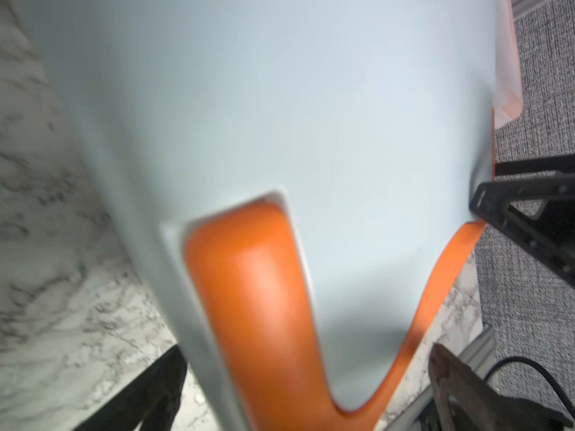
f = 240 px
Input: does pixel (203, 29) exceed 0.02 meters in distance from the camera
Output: yes
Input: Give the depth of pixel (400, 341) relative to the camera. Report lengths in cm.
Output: 9.0
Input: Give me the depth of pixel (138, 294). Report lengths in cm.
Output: 16.5
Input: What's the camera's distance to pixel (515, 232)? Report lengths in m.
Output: 0.107
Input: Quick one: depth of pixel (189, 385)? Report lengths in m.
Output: 0.177
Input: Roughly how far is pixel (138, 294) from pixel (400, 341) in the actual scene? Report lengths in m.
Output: 0.160
